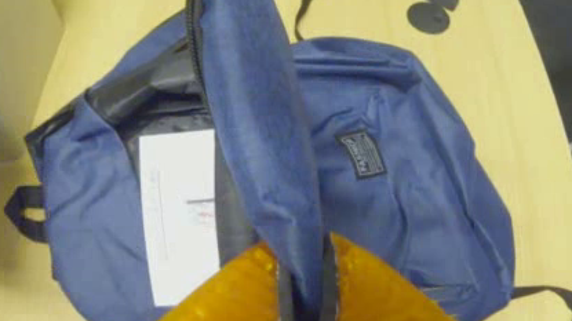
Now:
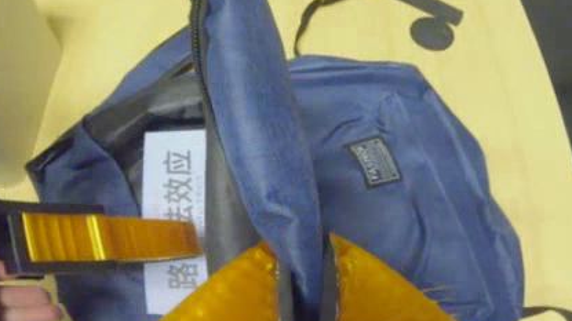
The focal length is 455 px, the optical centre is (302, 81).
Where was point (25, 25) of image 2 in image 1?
[29, 1]
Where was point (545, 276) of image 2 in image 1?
[539, 260]
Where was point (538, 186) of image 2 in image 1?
[533, 170]
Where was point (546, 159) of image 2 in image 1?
[541, 145]
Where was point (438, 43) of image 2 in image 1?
[435, 27]
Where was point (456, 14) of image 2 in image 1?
[452, 0]
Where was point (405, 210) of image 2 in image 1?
[404, 179]
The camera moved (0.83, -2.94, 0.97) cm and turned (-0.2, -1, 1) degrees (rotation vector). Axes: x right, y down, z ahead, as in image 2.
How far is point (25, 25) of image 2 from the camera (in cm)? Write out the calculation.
In image 1: (29, 1)
Lens distortion: too large to triangulate
Depth ≈ 44.1 cm
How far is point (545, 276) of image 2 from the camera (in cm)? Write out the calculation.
In image 1: (539, 260)
Lens distortion: too large to triangulate
Depth ≈ 38.0 cm
